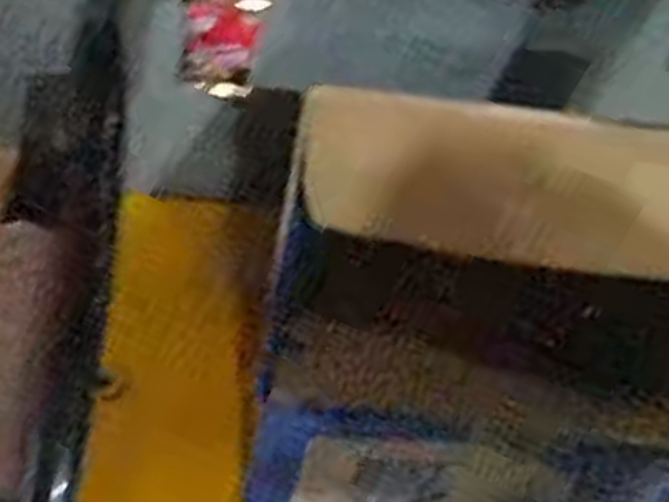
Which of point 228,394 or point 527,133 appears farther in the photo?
point 228,394

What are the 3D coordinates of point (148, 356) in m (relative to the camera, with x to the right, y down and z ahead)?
(-0.200, 0.114, 1.178)

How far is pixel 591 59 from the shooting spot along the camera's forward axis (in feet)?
3.268

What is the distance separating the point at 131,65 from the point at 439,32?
27.2 cm

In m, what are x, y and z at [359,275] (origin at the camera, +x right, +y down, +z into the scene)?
(0.018, 0.017, 0.805)

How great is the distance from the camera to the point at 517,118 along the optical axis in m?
0.858

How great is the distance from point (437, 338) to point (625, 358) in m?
0.128

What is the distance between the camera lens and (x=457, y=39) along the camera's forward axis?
99.0 centimetres

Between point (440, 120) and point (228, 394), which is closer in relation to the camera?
point (440, 120)

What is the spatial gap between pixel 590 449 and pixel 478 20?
1.277 feet

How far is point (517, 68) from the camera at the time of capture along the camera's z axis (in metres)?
1.014

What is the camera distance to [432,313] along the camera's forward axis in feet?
2.630

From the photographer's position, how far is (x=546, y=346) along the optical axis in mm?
795

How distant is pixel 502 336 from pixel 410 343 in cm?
6.4

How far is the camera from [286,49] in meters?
1.013

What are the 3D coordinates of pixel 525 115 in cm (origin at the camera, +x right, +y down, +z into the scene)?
(14.3, -10.2, 85.6)

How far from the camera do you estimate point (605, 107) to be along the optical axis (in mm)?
1037

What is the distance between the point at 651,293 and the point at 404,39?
0.330 m

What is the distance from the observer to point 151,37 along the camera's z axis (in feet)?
3.128
